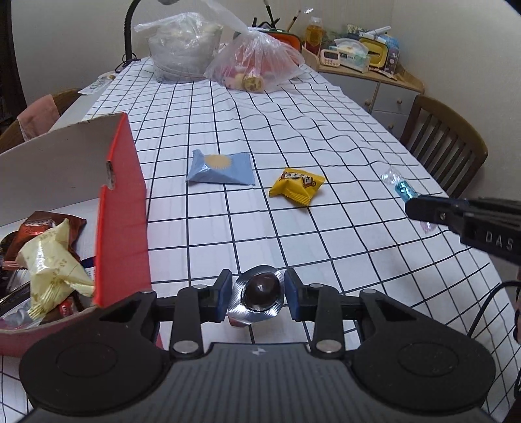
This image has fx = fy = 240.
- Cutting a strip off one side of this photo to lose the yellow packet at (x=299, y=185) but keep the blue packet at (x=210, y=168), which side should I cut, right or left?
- Right.
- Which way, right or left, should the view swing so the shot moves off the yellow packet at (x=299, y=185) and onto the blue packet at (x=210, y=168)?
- Left.
